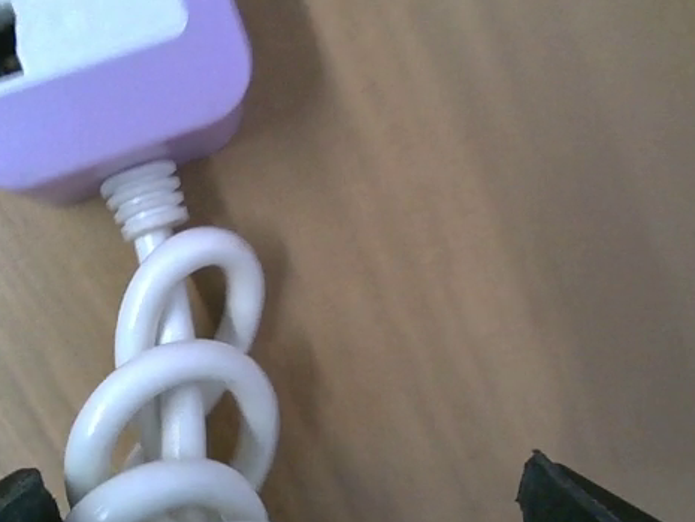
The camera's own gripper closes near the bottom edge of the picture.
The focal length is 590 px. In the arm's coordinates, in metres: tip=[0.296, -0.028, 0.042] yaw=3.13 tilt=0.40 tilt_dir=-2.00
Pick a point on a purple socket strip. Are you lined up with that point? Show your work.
Purple socket strip: at (63, 42)
Going straight down, the gripper lands at: (273, 454)
Offset right in the picture ≈ -0.033 m
Offset up in the picture ≈ 0.072 m
Picture right, in the arm's axes = (cos(yaw), sin(yaw)) = (cos(3.13), sin(3.13)) = (-1.000, 0.012)
Picture up, in the arm's axes = (-sin(yaw), cos(yaw)) = (-0.012, -1.000)
Move = offset right × picture right + offset up × picture up = -0.033 × (-1.000, 0.012) + 0.072 × (-0.012, -1.000) = (0.032, -0.072) m
Goal = tip + move = (0.296, -0.028) + (0.032, -0.072) = (0.328, -0.100) m
Distance to move = √(0.032² + (-0.072)²) = 0.079 m
Lined up (within 0.02 m)? 0.079 ≥ 0.02, so no
